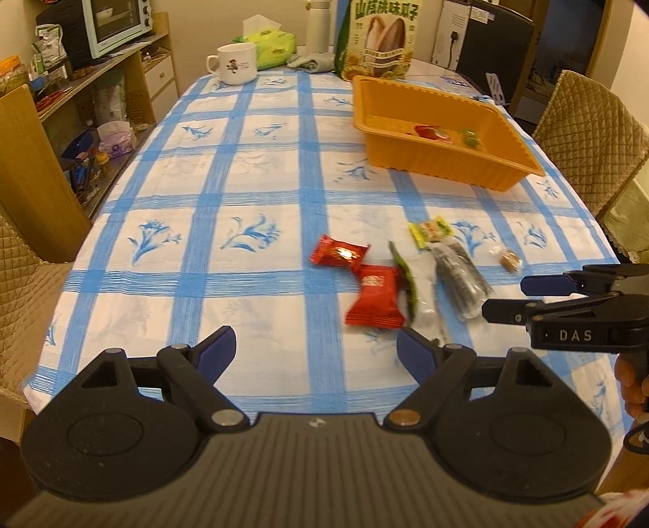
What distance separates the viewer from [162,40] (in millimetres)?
993

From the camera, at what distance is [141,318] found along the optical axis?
0.771 feet

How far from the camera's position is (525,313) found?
6.75 inches

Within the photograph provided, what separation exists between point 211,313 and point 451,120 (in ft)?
1.616

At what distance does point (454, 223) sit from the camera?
328 mm

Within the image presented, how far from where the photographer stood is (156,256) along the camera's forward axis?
278 millimetres

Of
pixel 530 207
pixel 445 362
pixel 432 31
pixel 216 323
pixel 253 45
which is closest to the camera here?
pixel 445 362

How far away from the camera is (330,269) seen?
0.278 meters

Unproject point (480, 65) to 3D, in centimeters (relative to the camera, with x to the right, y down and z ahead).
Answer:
(62.4, -72.4, 85.4)

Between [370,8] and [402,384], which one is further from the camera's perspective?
[370,8]

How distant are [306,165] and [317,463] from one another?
36.4cm

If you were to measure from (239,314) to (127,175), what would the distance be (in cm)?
28.6

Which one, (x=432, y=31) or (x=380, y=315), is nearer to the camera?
(x=380, y=315)

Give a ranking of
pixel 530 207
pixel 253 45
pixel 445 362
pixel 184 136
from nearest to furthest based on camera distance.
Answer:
1. pixel 445 362
2. pixel 530 207
3. pixel 184 136
4. pixel 253 45

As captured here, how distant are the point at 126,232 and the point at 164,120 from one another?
0.282 metres

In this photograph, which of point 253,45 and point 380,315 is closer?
point 380,315

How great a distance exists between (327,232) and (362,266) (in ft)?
0.182

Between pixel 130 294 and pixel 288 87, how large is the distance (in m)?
0.498

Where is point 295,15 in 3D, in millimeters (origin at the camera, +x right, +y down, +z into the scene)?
(-91, -1040, 1001)

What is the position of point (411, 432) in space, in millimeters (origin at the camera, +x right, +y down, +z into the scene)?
(21, 38, 55)

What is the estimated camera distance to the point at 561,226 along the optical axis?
348 mm

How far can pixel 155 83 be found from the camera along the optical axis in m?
1.001

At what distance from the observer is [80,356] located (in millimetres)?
203
